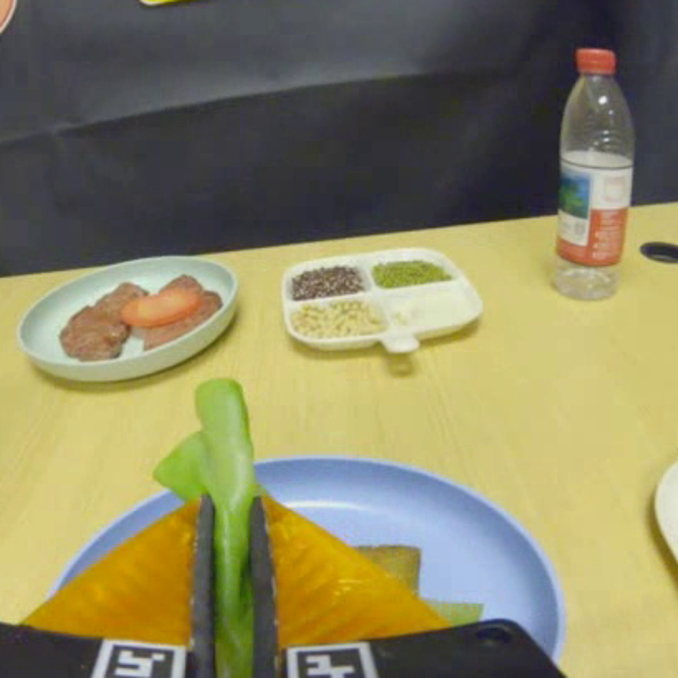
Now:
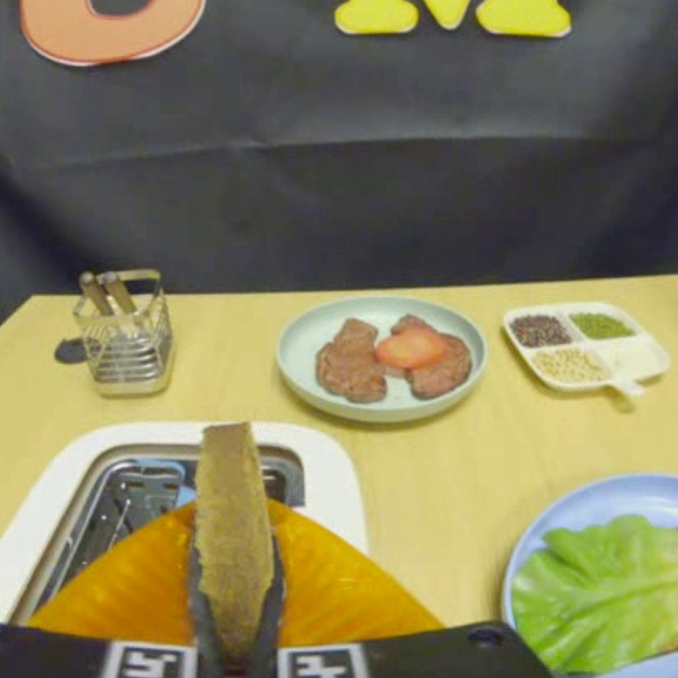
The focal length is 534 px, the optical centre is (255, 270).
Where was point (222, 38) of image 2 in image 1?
[36, 29]
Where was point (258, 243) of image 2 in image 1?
[84, 223]
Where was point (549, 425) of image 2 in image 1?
[288, 390]
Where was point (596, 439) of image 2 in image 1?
[346, 407]
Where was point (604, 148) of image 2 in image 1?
[450, 85]
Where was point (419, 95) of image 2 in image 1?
[229, 54]
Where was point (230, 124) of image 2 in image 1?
[44, 109]
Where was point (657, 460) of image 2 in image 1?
[424, 436]
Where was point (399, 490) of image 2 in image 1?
[73, 450]
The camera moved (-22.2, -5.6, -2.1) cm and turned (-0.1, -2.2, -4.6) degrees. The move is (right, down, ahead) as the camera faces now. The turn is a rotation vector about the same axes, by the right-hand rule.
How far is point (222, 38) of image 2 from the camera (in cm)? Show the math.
Same point in image 1: (36, 29)
Lens distortion: too large to triangulate
Estimated depth ~ 68.5 cm
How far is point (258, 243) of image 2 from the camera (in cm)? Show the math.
Same point in image 1: (84, 223)
Lens distortion: too large to triangulate
Estimated depth ~ 79.1 cm
